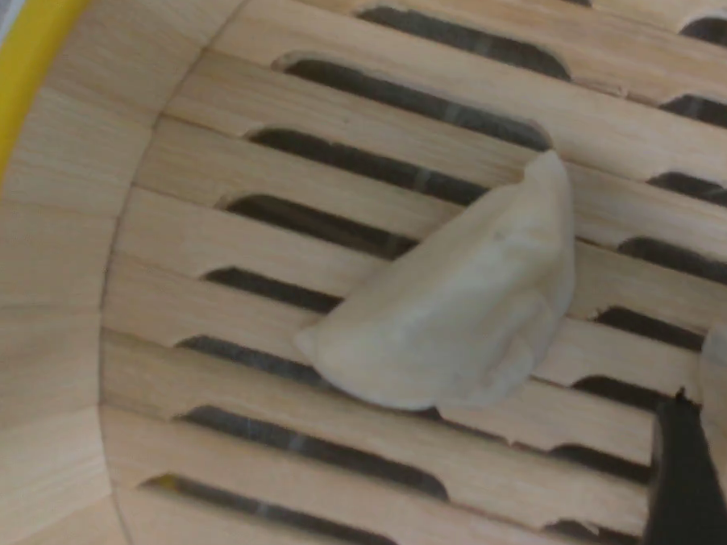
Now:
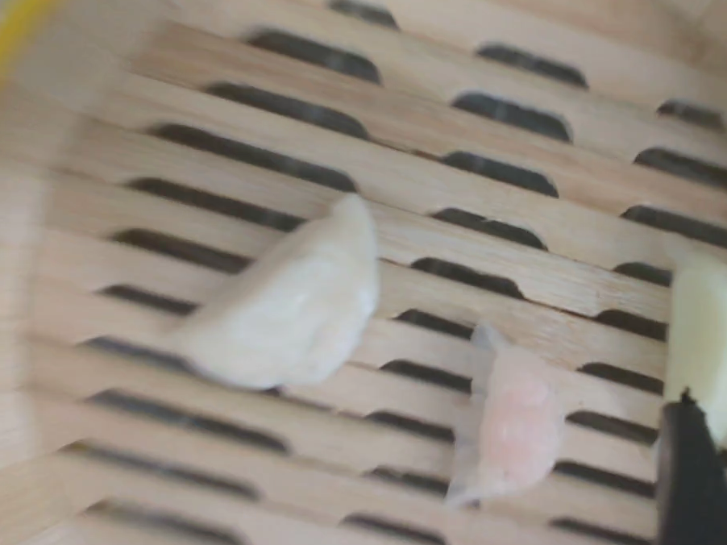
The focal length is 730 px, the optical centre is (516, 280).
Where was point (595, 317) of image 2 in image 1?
out of view
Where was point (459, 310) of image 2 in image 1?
[684, 311]
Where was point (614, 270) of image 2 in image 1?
out of view
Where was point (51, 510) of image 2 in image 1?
out of view
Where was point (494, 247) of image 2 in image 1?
out of view
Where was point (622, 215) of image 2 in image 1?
out of view
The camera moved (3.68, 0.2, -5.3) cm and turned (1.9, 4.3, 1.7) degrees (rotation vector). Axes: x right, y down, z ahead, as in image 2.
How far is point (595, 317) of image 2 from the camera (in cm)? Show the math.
In image 1: out of view, so can't triangulate
Estimated depth ≈ 19.6 cm
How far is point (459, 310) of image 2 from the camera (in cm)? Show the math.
In image 1: (684, 311)
Lens distortion: small
Corrected for the turn = (684, 311) rotated by (-1.9, -4.3, -1.7) degrees = (629, 331)
Disparity in x = 629 − 459 = 170 px
Pixels from centre = 629 − 516 = 113 px
Depth = (focal length × move right − pixels from centre × move ahead) / disparity = (730 × 3.68 − 113 × (-5.3)) / 170 = (2686.4 − (-598.9)) / 170 = 3285.3 / 170 = 19.3 cm
